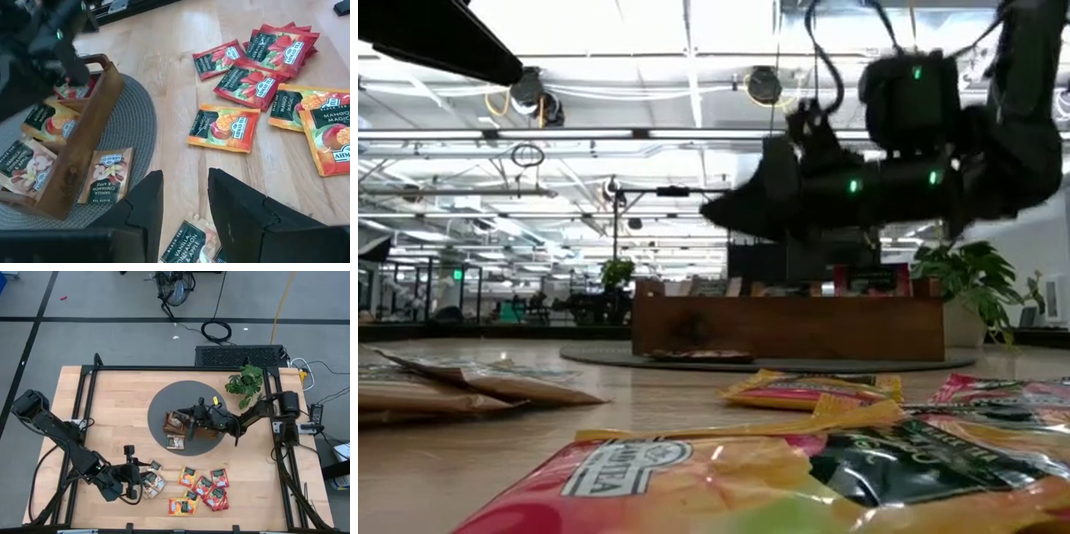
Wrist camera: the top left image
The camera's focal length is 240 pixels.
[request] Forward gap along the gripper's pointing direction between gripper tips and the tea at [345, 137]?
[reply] Roughly 11.9 centimetres.
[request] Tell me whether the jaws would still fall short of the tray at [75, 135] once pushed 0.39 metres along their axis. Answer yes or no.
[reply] no
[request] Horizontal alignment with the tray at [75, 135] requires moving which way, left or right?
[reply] Confirmed: left.
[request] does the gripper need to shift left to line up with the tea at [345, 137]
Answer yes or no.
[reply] no
